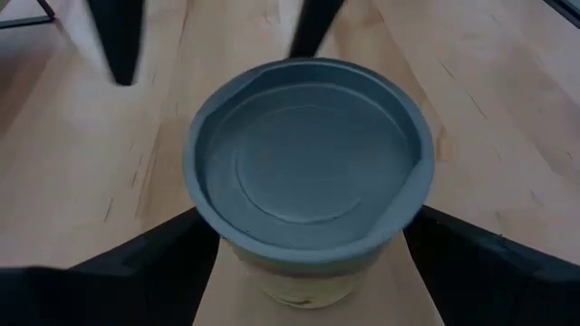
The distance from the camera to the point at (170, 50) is 10 inches.
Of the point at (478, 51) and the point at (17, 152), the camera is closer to the point at (17, 152).
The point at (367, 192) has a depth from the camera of 3 inches.
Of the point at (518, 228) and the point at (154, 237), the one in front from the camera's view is the point at (154, 237).
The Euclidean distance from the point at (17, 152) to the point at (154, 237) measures 8 inches.
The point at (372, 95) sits 4 inches from the camera.
